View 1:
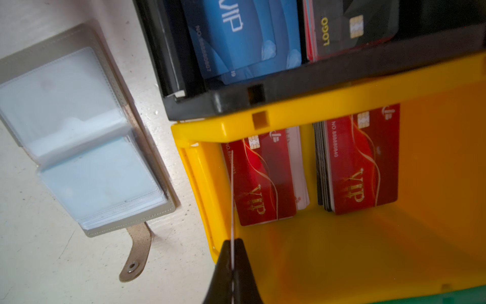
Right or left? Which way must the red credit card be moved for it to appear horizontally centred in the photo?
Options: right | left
left
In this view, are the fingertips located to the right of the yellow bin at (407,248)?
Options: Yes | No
No
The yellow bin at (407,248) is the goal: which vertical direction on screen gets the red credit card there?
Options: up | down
down
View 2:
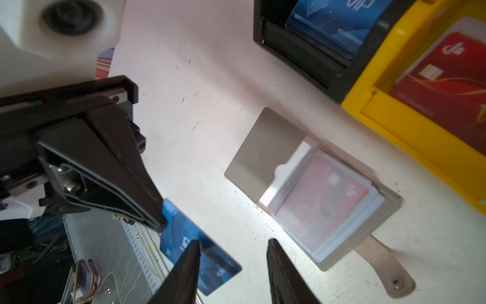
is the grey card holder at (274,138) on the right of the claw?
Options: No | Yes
Yes
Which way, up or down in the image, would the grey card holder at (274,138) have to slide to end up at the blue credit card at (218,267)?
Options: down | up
down
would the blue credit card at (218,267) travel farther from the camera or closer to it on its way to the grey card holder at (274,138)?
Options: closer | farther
farther
